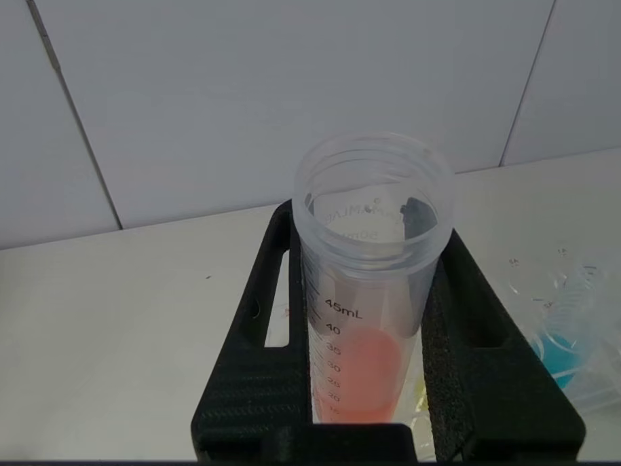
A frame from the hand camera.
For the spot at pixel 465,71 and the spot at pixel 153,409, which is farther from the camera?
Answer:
The spot at pixel 465,71
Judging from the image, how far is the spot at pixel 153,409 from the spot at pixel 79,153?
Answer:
~21.0 centimeters
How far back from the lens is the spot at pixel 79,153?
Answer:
~35.6 centimeters
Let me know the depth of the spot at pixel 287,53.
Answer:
~34.3 centimeters
